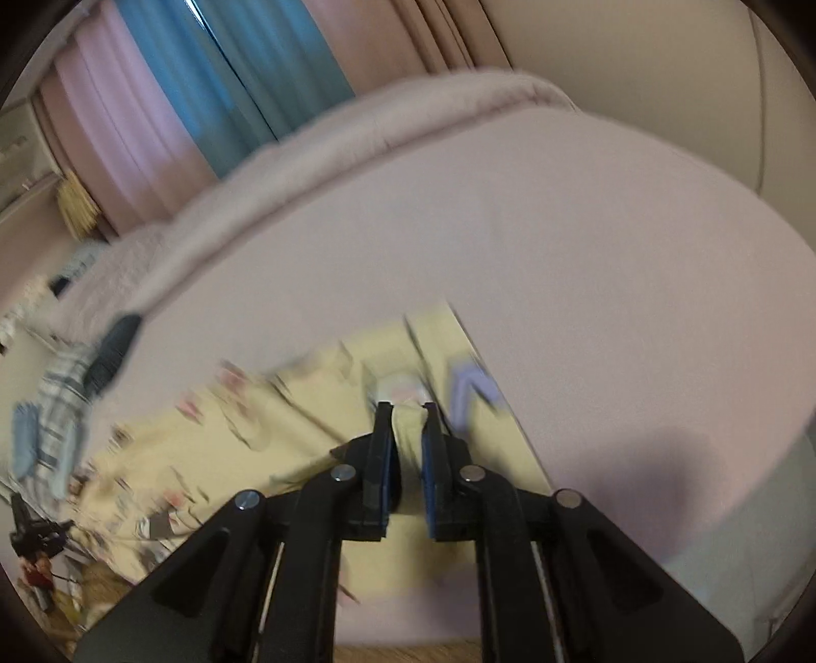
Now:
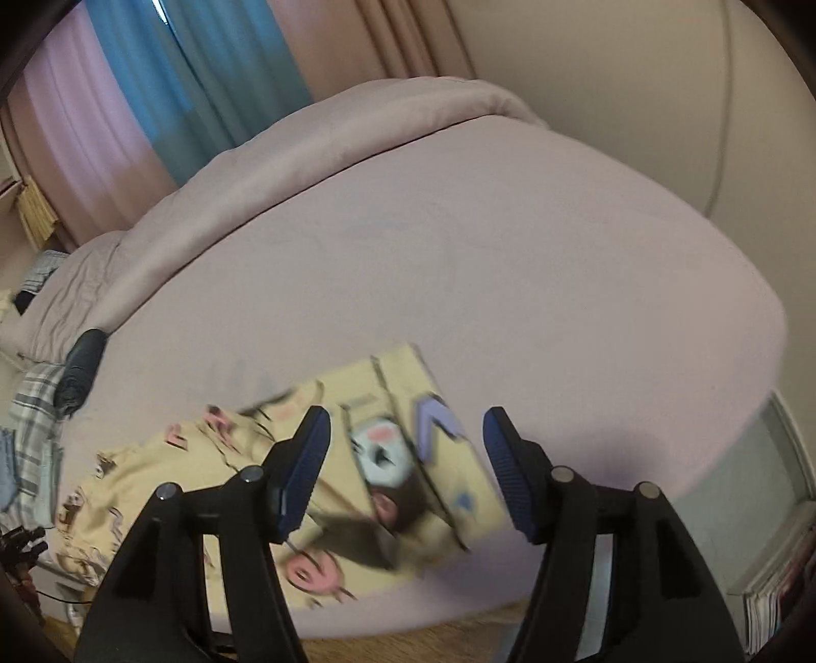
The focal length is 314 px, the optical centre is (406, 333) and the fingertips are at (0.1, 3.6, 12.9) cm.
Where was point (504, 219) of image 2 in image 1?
[548, 190]
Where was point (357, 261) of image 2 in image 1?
[395, 232]
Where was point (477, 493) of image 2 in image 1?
[520, 475]
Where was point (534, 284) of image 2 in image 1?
[582, 250]
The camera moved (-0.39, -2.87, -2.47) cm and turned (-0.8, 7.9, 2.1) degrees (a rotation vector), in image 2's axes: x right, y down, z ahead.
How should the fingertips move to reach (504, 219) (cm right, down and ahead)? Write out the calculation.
Match in image 1: (548, 190)
Lens distortion: too large to triangulate
Depth ≈ 28.7 cm
Right of the camera ≈ 9.7 cm
Down from the camera ≈ -11.3 cm
From the fingertips = (right, down, depth) − fingertips = (9.7, -11.3, 28.7) − (0.1, 3.6, 12.9) = (9.6, -14.9, 15.8) cm
Would closing now pinch that exact spot? no
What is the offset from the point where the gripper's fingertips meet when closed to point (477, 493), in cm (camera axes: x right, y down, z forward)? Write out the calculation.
Match in image 1: (520, 475)
Lens distortion: too large to triangulate
Depth ≈ 15.4 cm
Right of the camera ≈ 3.9 cm
Down from the camera ≈ 8.9 cm
From the fingertips = (right, down, depth) − fingertips = (3.9, 8.9, 15.4) − (0.1, 3.6, 12.9) = (3.8, 5.3, 2.5) cm
Would closing now pinch that exact spot? no
